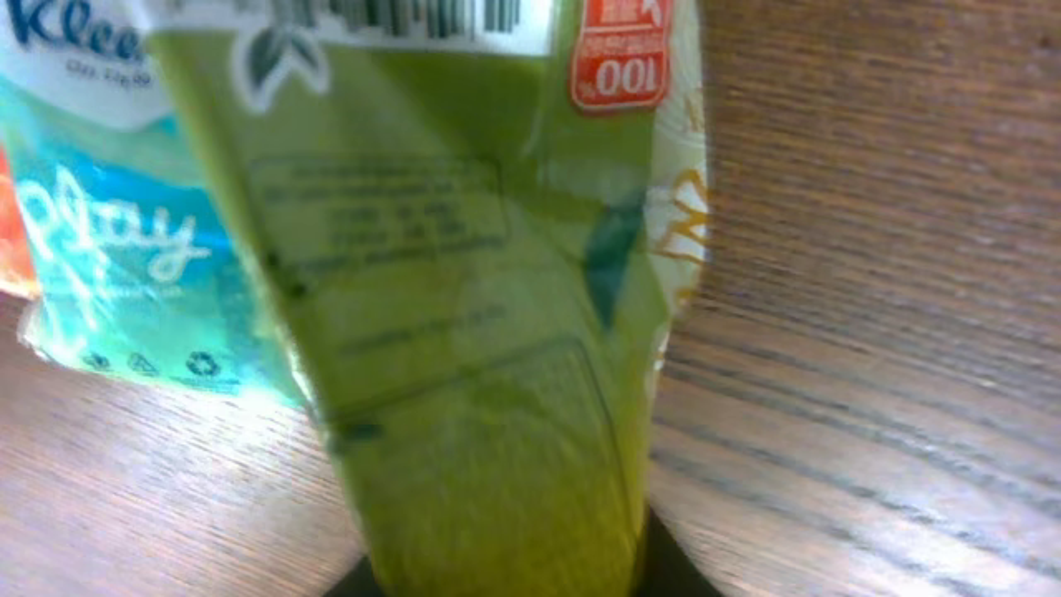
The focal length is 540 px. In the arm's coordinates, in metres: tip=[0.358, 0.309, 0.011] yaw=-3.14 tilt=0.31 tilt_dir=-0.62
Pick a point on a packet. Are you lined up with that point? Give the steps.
Packet: at (448, 146)
Spot straight below the gripper: (548, 440)
Offset right in the image: about -0.007 m
Offset up in the image: about 0.058 m
Image right, in the arm's axes = (cos(yaw), sin(yaw)) = (cos(-3.14), sin(-3.14)) = (-1.000, -0.002)
Image up, in the arm's axes = (-sin(yaw), cos(yaw)) = (0.002, -1.000)
Move = offset right * image right + offset up * image up = -0.007 * (-1.000, -0.002) + 0.058 * (0.002, -1.000) = (0.007, -0.058) m
New position = tip + move = (0.358, 0.309) + (0.007, -0.058) = (0.365, 0.251) m
Distance to move = sqrt(0.007^2 + (-0.058)^2) = 0.058 m
Lined up (within 0.02 m)? 0.058 >= 0.02, so no
